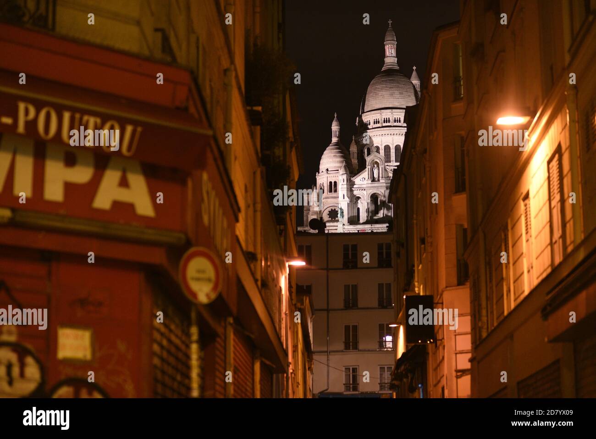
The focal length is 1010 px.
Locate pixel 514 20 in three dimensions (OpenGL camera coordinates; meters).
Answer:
(4.74, 4.36, -22.05)

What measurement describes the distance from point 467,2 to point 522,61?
322 inches

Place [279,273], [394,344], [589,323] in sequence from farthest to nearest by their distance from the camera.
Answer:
[394,344]
[279,273]
[589,323]

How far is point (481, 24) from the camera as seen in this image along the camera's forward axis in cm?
2747

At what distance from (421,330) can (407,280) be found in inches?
675

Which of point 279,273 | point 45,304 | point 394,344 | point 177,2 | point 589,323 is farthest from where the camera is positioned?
point 394,344

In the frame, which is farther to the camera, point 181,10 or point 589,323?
point 589,323

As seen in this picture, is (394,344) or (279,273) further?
(394,344)

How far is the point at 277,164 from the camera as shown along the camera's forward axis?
2931cm

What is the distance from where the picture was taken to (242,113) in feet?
62.7

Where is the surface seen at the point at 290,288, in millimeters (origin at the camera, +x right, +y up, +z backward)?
(-293, -2837, -41500)

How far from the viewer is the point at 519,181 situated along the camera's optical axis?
20672 millimetres

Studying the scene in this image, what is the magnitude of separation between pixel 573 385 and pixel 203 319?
651 centimetres

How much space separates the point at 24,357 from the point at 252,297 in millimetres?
10066

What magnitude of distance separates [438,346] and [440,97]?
8596 mm

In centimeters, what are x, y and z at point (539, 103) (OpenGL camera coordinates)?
(453, 217, -1883)

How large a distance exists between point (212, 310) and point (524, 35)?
10.8m

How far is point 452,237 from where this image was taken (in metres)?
32.8

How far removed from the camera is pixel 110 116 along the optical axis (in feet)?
29.3

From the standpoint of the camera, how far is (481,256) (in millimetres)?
25750

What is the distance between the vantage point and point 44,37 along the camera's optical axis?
896 cm

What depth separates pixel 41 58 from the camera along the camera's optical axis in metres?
8.92

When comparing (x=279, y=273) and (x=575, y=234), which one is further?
(x=279, y=273)
